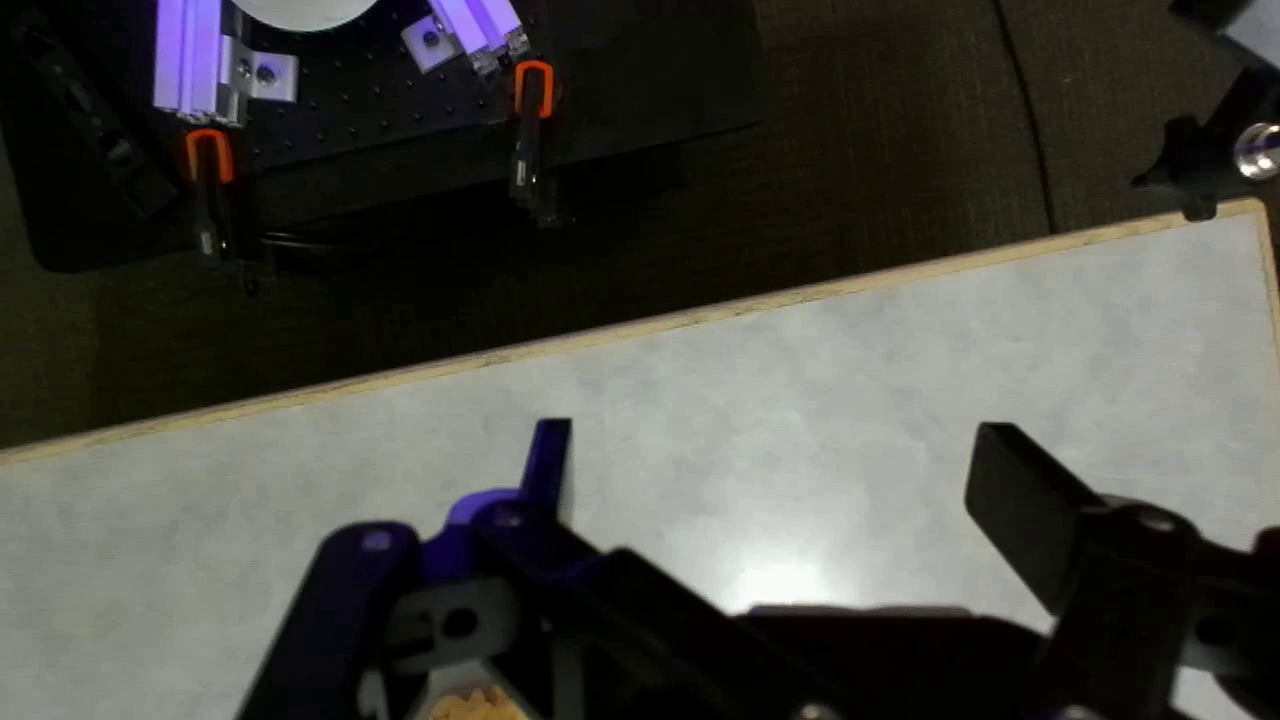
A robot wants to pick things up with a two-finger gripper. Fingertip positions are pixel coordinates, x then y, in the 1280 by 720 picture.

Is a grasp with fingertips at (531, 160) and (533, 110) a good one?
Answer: No

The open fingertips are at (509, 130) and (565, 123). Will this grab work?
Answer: Yes

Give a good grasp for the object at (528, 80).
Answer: [[507, 134], [557, 136]]

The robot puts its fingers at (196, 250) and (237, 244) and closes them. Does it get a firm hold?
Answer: Yes

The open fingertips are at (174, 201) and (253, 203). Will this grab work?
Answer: Yes

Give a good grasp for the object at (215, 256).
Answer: [[190, 199], [237, 199]]

